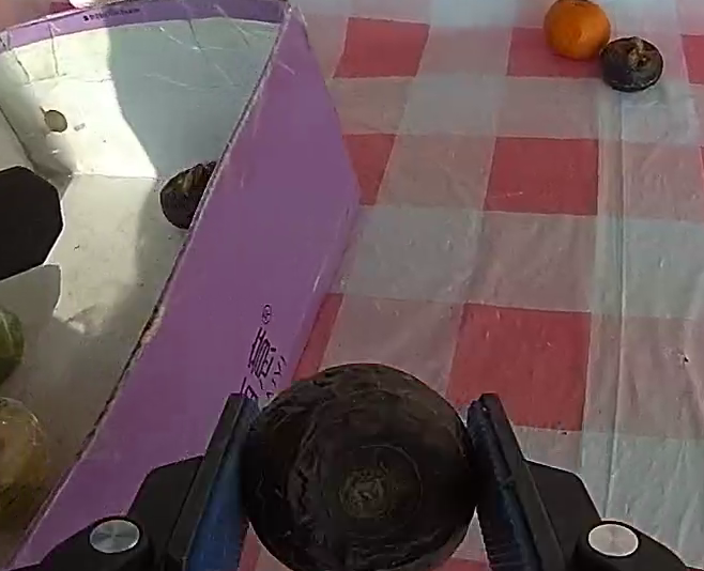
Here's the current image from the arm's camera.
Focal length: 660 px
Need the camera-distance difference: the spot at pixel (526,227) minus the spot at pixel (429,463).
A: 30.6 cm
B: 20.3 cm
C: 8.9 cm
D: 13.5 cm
B
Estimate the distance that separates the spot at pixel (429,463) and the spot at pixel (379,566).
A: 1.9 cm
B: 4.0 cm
A
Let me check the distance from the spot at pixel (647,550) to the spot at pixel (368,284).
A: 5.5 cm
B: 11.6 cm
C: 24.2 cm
C
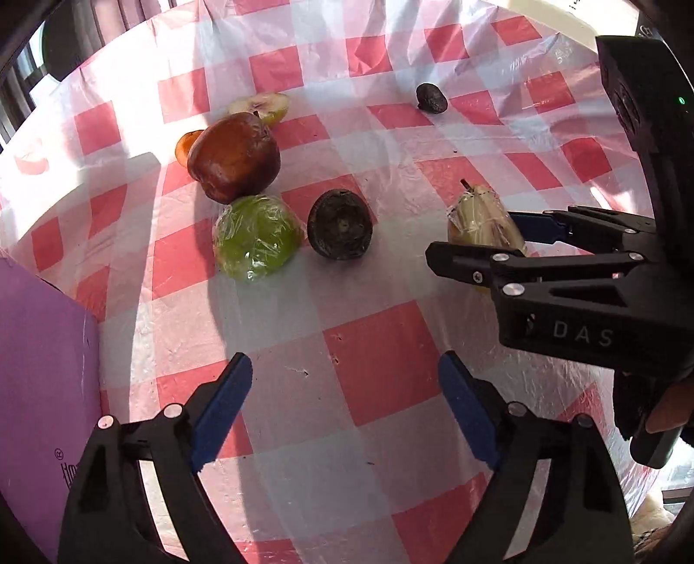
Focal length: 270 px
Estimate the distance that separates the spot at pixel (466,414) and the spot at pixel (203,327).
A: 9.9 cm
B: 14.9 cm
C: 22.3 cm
B
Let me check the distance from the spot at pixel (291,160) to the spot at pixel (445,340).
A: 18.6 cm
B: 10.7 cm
A
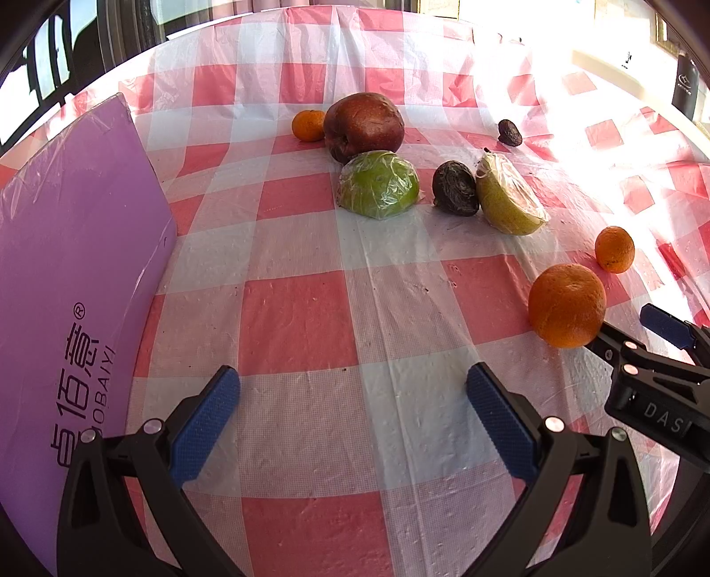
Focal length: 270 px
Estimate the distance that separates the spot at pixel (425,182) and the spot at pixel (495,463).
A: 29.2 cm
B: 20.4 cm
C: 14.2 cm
B
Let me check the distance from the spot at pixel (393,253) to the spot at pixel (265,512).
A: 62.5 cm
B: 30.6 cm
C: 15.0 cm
C
